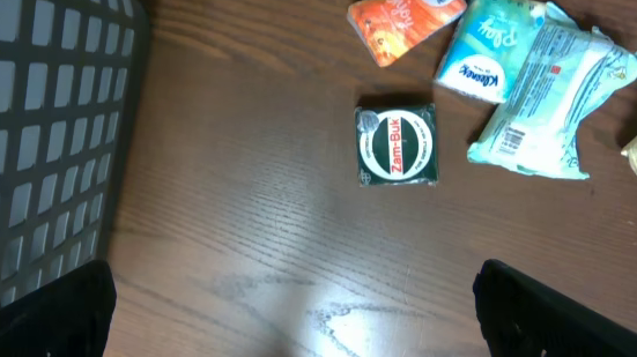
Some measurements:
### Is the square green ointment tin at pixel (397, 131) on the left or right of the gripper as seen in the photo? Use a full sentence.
The square green ointment tin at pixel (397, 131) lies to the gripper's right.

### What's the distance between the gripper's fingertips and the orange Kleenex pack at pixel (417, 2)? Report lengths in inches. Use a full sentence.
The gap from the gripper tips to the orange Kleenex pack at pixel (417, 2) is around 9in.

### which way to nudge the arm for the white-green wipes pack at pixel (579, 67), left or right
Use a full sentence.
Relative to the end effector, the white-green wipes pack at pixel (579, 67) falls on the right.

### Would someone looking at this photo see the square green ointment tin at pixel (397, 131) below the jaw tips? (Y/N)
N.

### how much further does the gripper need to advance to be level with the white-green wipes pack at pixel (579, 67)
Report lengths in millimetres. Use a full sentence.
The approach depth from the fingertips to the white-green wipes pack at pixel (579, 67) is about 181mm.

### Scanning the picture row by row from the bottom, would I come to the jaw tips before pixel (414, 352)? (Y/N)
N.

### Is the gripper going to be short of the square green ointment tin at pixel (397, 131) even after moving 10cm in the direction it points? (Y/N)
Y

